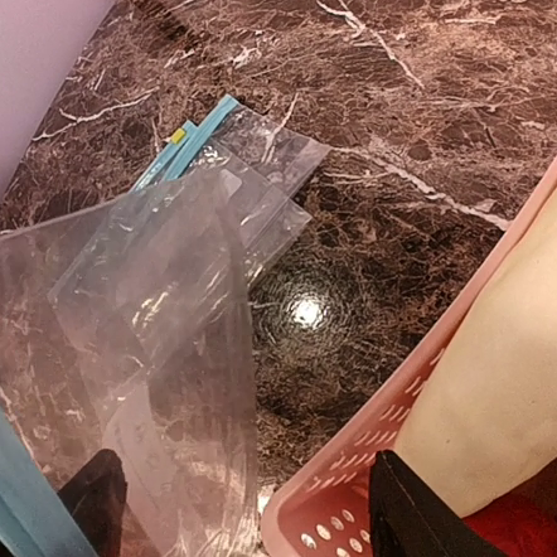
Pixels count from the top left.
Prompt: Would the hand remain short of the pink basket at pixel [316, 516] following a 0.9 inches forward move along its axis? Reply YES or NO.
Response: YES

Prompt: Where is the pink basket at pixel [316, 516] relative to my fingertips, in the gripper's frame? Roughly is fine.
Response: It's 0.03 meters to the right, 0.09 meters down and 0.04 meters forward.

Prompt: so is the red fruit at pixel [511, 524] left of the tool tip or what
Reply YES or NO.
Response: NO

